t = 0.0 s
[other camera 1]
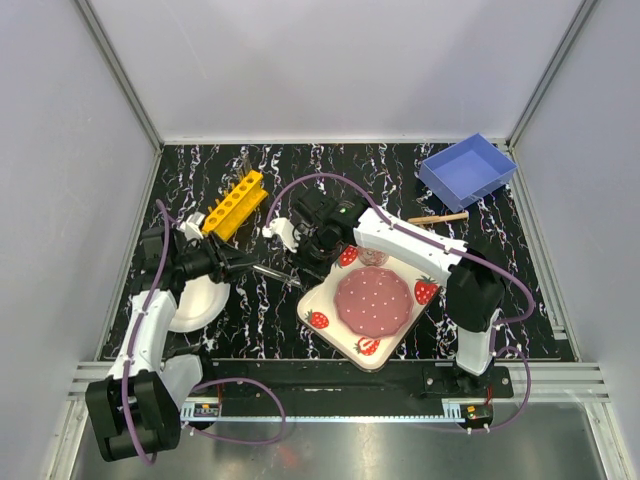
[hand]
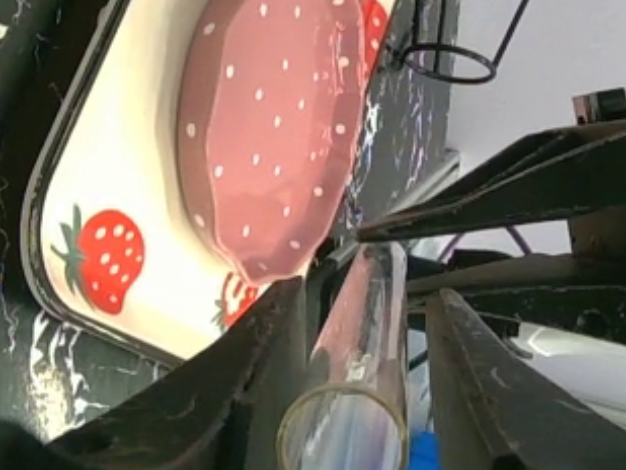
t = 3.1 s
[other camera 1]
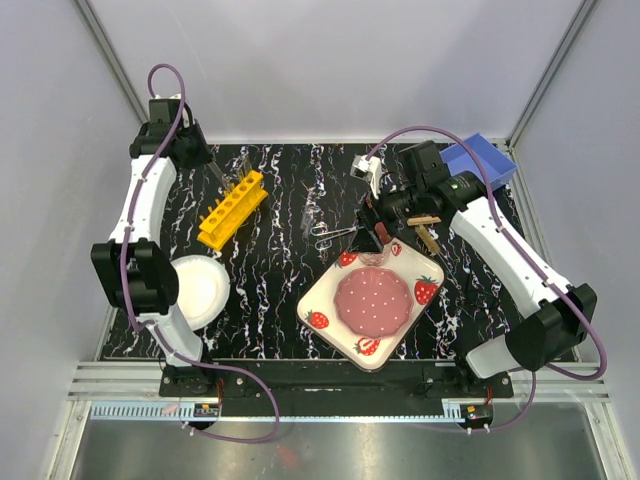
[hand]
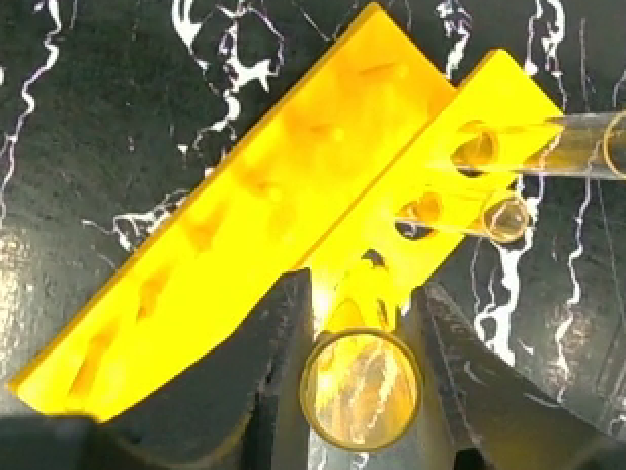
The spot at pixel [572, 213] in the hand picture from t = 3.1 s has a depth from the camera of 40.0 cm.
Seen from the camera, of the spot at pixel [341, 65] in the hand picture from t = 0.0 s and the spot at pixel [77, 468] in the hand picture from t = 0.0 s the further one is the spot at pixel [341, 65] in the hand picture from t = 0.0 s.
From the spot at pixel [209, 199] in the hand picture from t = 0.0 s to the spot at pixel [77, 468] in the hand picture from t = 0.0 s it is 34.2 cm.
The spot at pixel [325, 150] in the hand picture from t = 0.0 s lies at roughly 52.1 cm from the camera.
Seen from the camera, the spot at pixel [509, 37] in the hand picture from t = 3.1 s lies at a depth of 38.3 cm.
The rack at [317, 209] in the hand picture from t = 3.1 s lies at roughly 29.8 cm from the camera.
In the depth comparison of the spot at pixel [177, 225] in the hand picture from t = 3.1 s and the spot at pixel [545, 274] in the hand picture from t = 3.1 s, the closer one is the spot at pixel [177, 225] in the hand picture from t = 3.1 s.
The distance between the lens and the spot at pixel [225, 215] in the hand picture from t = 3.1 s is 32.6 cm.
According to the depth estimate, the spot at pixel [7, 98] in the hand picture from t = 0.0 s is 28.5 cm from the camera.
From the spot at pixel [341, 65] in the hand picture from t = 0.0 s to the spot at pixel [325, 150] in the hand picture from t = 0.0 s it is 5.7 cm.
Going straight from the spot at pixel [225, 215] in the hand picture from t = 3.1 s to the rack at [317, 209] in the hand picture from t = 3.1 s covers 4.6 cm.
